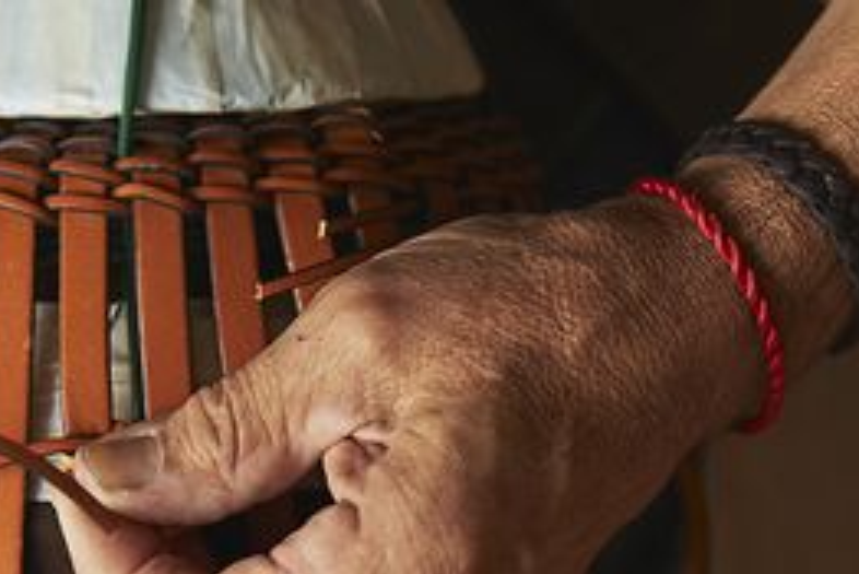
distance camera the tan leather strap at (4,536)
About 58.7 cm
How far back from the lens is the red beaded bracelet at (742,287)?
About 59.4 cm
